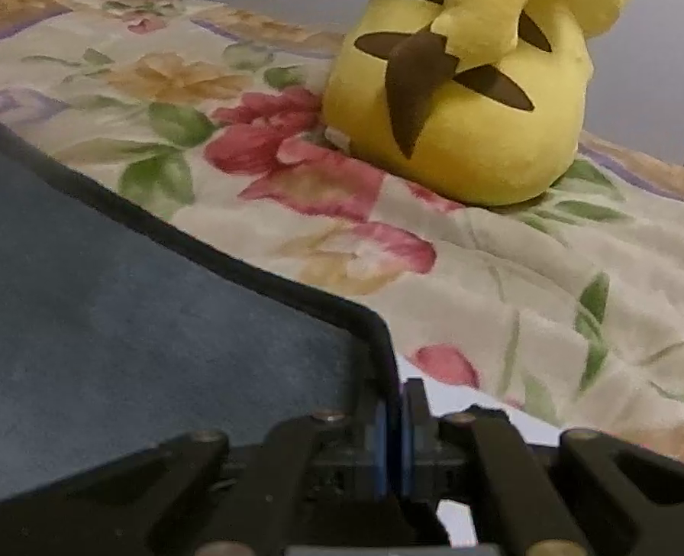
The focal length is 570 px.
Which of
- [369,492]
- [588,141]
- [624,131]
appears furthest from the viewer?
[624,131]

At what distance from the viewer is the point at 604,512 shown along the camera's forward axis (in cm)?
6.5

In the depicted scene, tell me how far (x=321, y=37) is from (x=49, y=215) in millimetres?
560

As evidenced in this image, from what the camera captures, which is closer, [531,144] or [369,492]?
[369,492]

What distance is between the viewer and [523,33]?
0.371 m

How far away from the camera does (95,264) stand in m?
0.187

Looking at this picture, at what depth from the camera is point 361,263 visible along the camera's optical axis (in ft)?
1.079

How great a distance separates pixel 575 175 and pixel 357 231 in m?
0.269

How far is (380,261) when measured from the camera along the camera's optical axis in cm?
33.4

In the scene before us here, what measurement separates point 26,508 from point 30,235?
152 mm

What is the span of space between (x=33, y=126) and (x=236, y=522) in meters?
0.417

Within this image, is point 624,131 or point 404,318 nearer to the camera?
point 404,318

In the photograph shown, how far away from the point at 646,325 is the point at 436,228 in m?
0.159

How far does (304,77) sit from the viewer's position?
1.797 ft

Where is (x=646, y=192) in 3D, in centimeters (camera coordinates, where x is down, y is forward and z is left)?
(-8.8, 51.2, -31.1)

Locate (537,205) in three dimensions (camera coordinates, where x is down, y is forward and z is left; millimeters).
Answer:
(-60, 438, -159)

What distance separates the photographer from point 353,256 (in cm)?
33.3

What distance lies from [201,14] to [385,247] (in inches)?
19.50

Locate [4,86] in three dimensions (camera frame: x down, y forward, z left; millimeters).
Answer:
(-164, 411, 303)

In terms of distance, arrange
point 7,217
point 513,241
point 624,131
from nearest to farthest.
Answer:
point 7,217 < point 513,241 < point 624,131

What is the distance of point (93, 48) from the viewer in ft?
1.674

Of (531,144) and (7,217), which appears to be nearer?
(7,217)

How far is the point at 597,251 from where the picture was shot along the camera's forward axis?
0.393 metres
